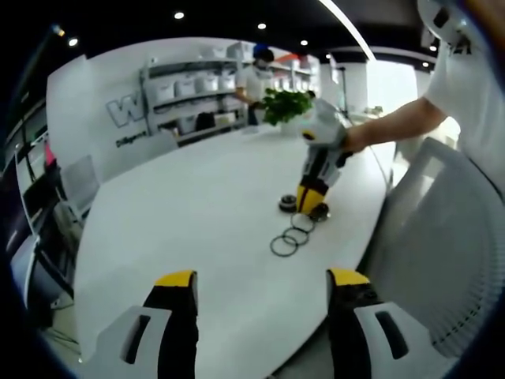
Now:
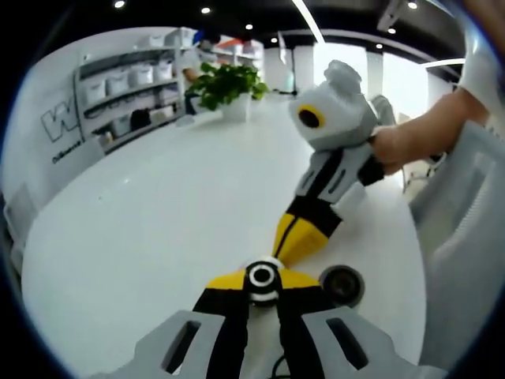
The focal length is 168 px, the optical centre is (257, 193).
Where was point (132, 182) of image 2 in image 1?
[218, 167]
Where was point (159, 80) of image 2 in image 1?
[224, 89]
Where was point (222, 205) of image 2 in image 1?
[276, 181]
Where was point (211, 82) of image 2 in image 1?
[272, 104]
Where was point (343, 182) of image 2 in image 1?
[329, 169]
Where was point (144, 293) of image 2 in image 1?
[233, 208]
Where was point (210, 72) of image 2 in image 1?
[271, 94]
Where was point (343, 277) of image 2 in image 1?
[321, 205]
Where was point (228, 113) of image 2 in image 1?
[285, 129]
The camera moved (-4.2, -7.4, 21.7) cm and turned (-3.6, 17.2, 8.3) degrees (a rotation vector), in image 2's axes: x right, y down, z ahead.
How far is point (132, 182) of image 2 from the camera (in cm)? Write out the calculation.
Same point in image 1: (218, 167)
Lens distortion: too large to triangulate
Depth ≈ 31.3 cm
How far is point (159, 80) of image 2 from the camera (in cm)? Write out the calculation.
Same point in image 1: (224, 89)
Lens distortion: too large to triangulate
Depth ≈ 149.5 cm
